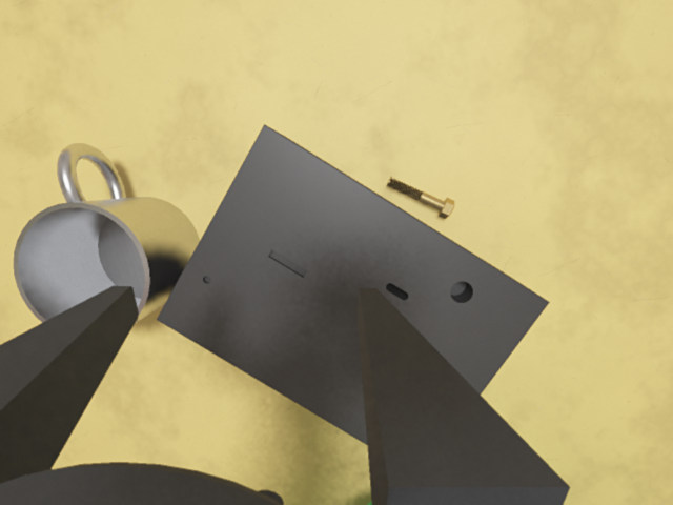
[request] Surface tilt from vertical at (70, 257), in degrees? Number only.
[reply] 0
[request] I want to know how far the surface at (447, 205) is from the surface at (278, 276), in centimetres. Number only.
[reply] 12.6
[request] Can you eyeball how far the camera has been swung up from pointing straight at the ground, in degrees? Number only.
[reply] 10
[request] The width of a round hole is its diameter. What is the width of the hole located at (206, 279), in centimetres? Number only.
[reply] 0.5
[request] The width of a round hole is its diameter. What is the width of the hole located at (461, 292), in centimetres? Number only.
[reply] 1.3
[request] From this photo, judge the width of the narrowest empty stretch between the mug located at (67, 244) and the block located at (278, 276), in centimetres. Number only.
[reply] 0.6
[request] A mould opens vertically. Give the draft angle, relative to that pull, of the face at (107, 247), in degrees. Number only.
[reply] 90
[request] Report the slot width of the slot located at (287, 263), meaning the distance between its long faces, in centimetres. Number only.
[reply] 0.5
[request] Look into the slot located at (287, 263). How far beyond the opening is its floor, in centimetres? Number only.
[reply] 0.3
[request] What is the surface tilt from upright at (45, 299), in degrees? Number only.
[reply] 0
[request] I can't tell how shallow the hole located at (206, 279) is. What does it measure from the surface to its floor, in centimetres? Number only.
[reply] 0.3
